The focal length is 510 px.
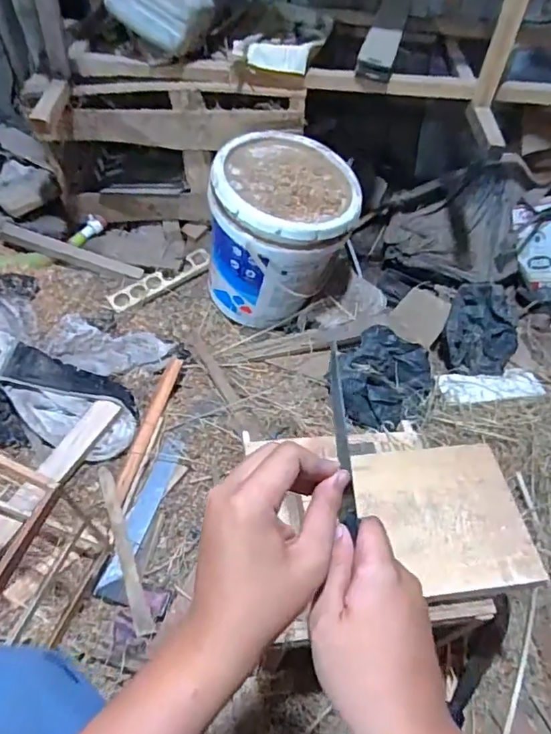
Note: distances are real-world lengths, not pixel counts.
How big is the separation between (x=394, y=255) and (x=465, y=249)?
186 millimetres

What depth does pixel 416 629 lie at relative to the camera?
12.25 inches

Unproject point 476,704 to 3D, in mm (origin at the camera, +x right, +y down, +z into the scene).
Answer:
(304, 511, 779)

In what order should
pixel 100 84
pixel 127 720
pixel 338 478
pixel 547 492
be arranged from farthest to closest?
pixel 100 84
pixel 547 492
pixel 338 478
pixel 127 720

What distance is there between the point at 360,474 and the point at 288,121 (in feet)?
2.595

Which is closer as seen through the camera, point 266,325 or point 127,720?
point 127,720

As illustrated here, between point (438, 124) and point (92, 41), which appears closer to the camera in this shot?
point (92, 41)

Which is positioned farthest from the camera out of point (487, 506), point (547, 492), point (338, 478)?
point (547, 492)

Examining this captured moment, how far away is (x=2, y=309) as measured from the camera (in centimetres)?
105.5

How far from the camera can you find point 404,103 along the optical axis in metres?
1.508

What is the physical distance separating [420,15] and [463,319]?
833mm

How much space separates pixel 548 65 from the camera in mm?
1483

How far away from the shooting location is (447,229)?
1340 mm

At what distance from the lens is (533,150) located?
144.9 centimetres

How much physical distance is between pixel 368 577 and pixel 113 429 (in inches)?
29.98

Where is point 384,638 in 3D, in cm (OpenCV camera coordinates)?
(6.5, 16.0, 30.4)

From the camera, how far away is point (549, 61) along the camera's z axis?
1.475 m

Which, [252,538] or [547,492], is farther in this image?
[547,492]

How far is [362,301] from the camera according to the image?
1.203m

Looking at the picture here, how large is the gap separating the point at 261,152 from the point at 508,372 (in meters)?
0.716

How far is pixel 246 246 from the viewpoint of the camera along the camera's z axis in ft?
3.272

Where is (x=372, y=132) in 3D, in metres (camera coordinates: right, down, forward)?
(0.292, -0.706, 1.546)

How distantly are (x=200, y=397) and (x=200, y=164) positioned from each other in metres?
0.556
